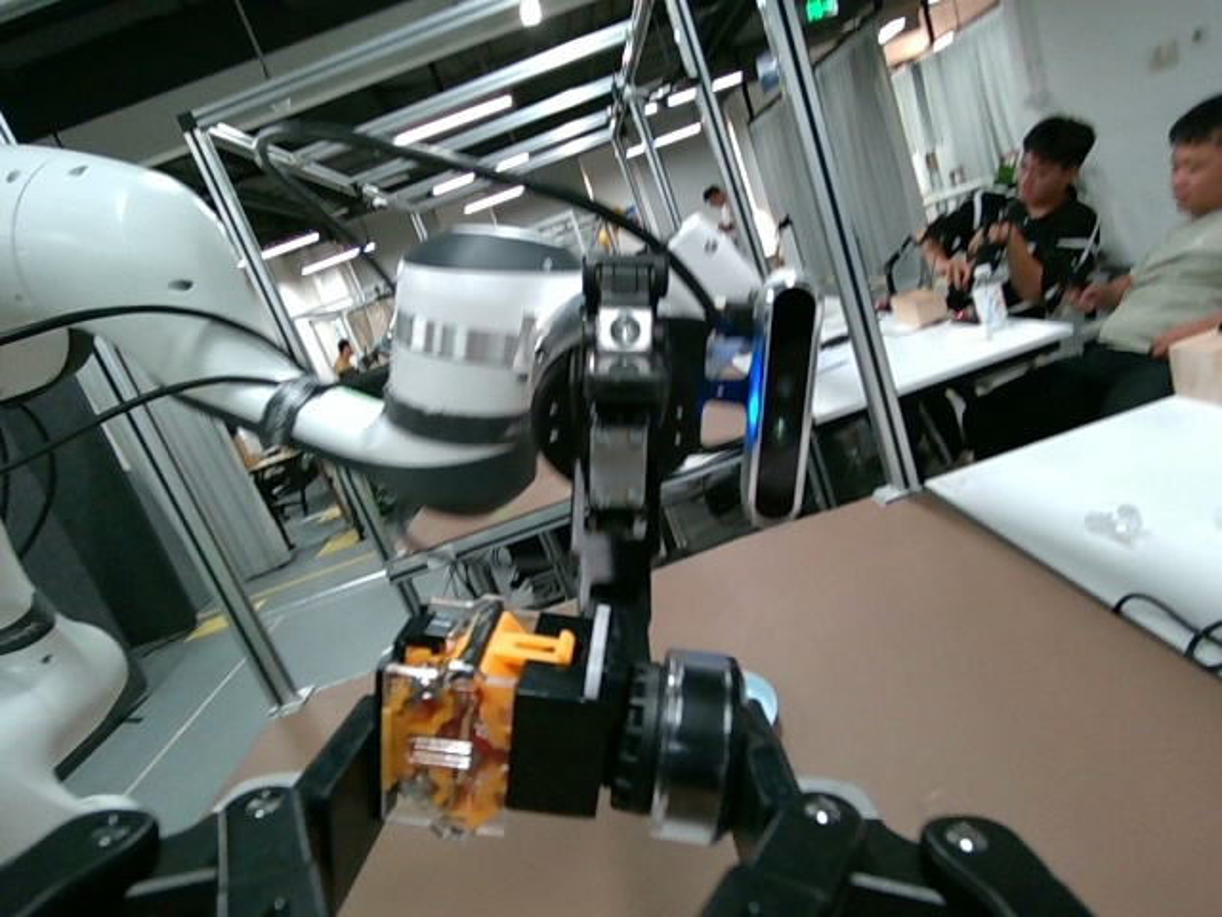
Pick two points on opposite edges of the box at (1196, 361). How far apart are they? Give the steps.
Real size ≈ 10.3 cm
Opposite edges: (1196, 335), (1196, 398)
Size in pixels = 398 − 335 = 63 px
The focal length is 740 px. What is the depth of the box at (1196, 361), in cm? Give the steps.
Distance from the camera = focal length × real size ÷ size in pixels = 740 × 10.3 ÷ 63 = 121.0 cm
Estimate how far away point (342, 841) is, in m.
0.123
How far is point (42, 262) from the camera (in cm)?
39.2
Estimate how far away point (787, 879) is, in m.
0.092
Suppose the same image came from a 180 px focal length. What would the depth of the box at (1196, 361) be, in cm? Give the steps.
Distance from the camera = focal length × real size ÷ size in pixels = 180 × 10.3 ÷ 63 = 29.4 cm
